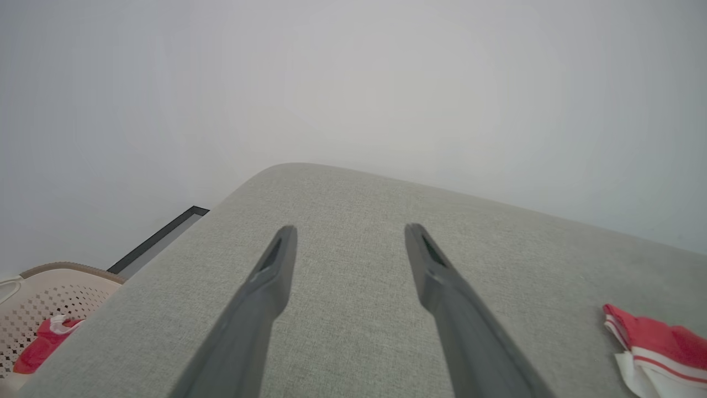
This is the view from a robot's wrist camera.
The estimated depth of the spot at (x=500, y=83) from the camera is 18 in.
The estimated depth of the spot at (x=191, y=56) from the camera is 23 in.
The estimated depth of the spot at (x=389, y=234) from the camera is 12 in.
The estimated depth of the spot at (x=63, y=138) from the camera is 20 in.
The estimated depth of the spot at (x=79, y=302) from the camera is 18 in.
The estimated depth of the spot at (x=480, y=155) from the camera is 20 in.
